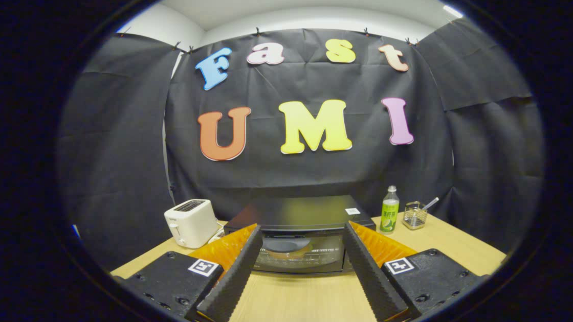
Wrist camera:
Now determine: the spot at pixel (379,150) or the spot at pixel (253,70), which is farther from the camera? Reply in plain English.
Comparing the spot at pixel (253,70) and the spot at pixel (379,150), the more distant object is the spot at pixel (253,70).
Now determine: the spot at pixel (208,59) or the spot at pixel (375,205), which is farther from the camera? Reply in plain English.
Comparing the spot at pixel (375,205) and the spot at pixel (208,59), the more distant object is the spot at pixel (208,59).
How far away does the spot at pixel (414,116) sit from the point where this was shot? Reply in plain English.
The spot at pixel (414,116) lies at roughly 73.2 centimeters from the camera.
